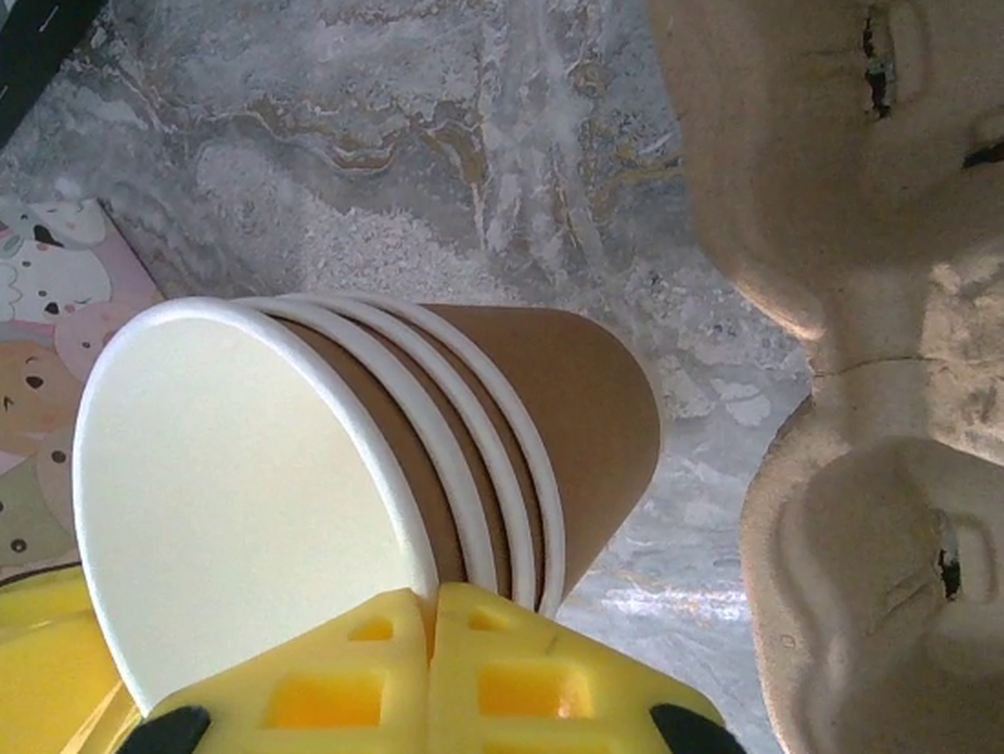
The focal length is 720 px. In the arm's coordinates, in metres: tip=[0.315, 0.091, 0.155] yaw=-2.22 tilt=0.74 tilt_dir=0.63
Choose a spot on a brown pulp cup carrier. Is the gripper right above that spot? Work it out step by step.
Brown pulp cup carrier: pixel (831, 48)
Where the gripper would land: (522, 558)
Offset right in the image ≈ 0.019 m
Offset up in the image ≈ 0.080 m
Image right, in the arm's axes = (cos(yaw), sin(yaw)) = (cos(-2.22), sin(-2.22)) = (-0.605, -0.797)
Image up, in the arm's axes = (-sin(yaw), cos(yaw)) = (0.797, -0.605)
Move = offset right × image right + offset up × image up = 0.019 × (-0.605, -0.797) + 0.080 × (0.797, -0.605) = (0.052, -0.064) m
Goal = tip + move = (0.315, 0.091) + (0.052, -0.064) = (0.367, 0.027) m
Distance to move = √(0.052² + (-0.064)²) = 0.082 m
Lined up (within 0.02 m)? 0.082 ≥ 0.02, so no
